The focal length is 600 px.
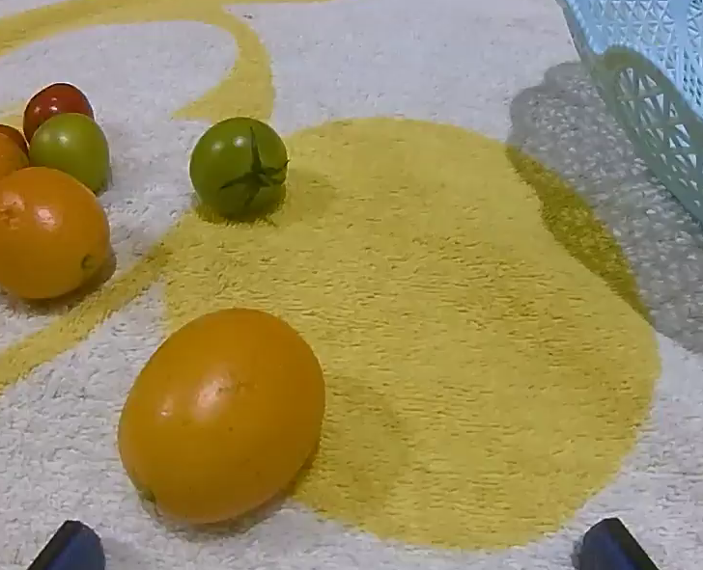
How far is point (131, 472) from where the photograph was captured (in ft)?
0.327

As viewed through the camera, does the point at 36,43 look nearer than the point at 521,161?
No

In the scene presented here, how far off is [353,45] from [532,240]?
15.2 cm

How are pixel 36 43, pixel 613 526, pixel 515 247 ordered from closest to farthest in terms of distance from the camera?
pixel 613 526, pixel 515 247, pixel 36 43

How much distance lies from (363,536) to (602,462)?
0.054 meters

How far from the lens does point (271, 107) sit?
227mm

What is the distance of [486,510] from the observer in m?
0.110

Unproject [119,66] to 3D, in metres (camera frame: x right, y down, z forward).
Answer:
(-0.111, -0.110, 0.261)

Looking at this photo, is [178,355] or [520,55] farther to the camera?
[520,55]

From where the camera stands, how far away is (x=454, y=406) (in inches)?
5.05

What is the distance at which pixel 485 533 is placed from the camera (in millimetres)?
107

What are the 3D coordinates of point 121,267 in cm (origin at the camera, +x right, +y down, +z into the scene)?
(-6.6, -0.6, 16.1)

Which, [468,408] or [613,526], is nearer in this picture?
[613,526]

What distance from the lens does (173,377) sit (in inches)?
3.91

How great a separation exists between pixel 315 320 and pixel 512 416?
5.3 centimetres

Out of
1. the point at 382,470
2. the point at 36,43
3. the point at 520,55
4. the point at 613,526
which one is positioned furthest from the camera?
the point at 36,43

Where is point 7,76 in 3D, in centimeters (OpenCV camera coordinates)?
(-18.0, -11.7, 26.4)

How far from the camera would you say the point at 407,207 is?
179 millimetres

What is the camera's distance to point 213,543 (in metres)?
0.105

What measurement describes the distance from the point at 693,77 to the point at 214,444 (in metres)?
0.262

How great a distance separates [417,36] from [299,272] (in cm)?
17.4

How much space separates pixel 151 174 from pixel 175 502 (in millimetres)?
132

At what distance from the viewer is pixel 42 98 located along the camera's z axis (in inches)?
7.68
